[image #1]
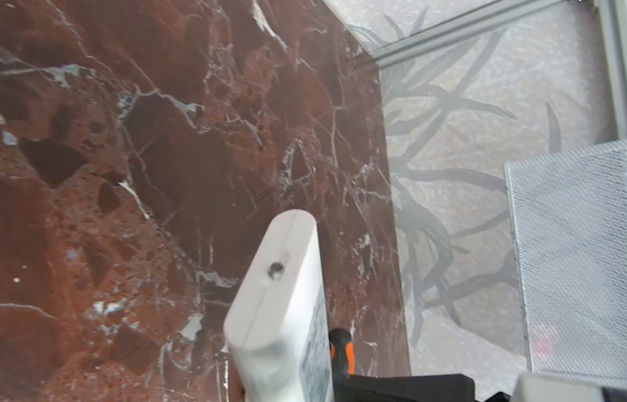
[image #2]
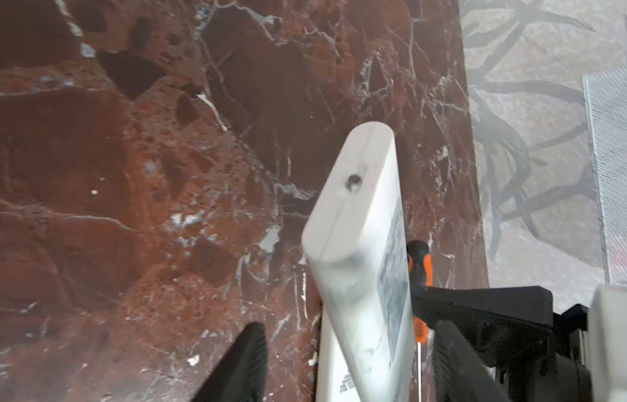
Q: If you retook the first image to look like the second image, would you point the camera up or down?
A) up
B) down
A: B)
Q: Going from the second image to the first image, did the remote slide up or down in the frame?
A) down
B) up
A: A)
